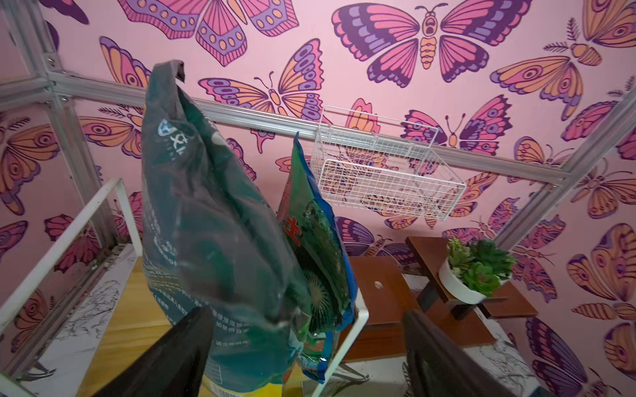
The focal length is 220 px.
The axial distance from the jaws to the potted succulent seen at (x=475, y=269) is 226 mm.
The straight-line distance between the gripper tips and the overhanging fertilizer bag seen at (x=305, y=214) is 130 mm.
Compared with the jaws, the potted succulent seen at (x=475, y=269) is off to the right.
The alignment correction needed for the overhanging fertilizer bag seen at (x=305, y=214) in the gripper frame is 2 mm left and 28 mm down.
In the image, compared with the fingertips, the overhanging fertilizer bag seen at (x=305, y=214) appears higher.
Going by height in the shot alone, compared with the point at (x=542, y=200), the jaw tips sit lower.
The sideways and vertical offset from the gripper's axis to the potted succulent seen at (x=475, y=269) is 290 mm right and 193 mm down.
